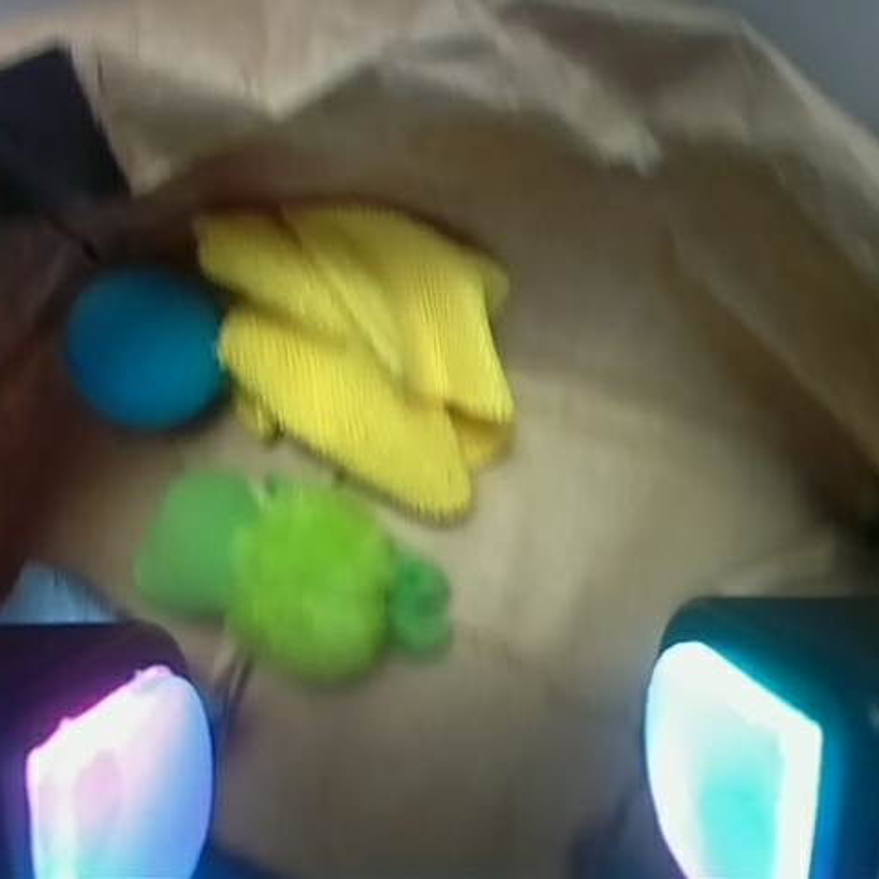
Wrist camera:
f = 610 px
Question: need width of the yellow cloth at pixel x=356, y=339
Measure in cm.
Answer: about 7 cm

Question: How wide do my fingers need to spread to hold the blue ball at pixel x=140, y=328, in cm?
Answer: about 4 cm

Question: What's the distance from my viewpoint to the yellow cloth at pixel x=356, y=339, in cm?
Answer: about 14 cm

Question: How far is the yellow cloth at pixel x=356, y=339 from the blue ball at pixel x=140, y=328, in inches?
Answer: about 2 in

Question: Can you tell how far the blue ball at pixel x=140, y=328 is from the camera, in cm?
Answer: about 14 cm

